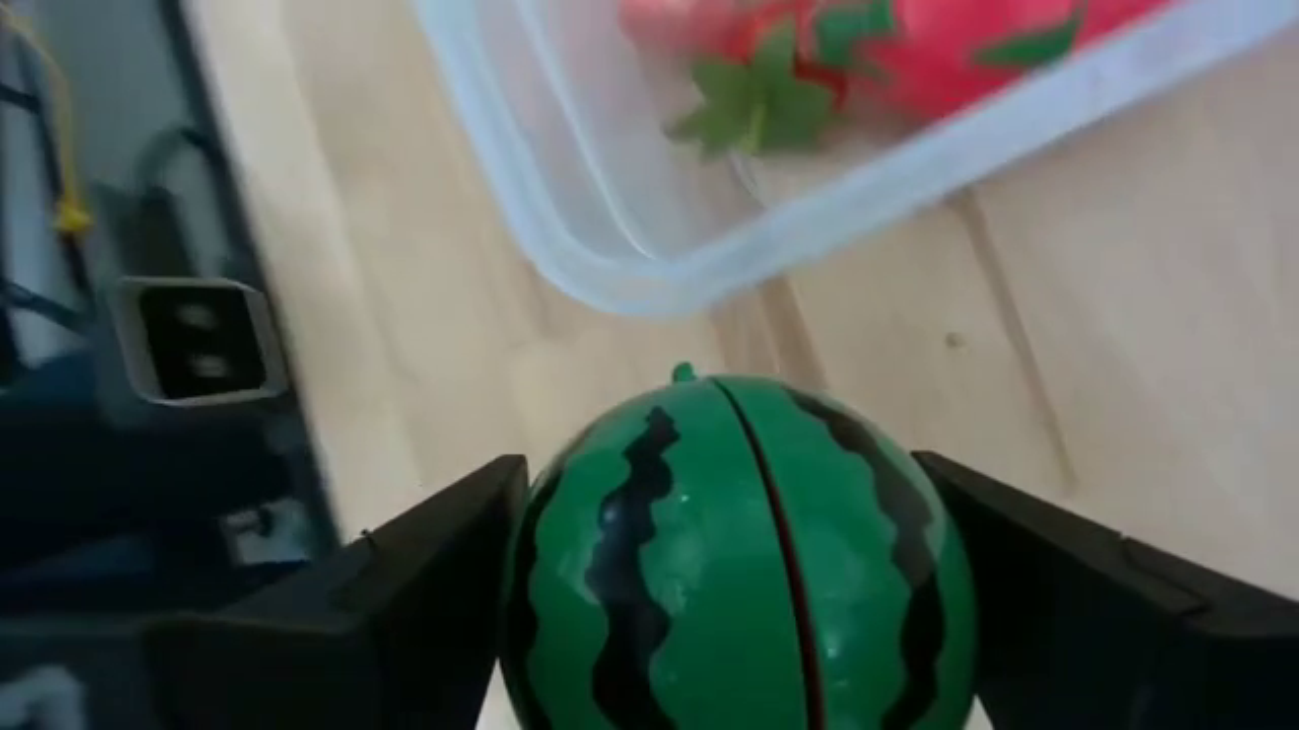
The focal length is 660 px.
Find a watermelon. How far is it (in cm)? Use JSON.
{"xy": [741, 591], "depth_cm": 6.3}
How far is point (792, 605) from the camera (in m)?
0.06
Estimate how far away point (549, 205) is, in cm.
10.1
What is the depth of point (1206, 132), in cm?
13.6
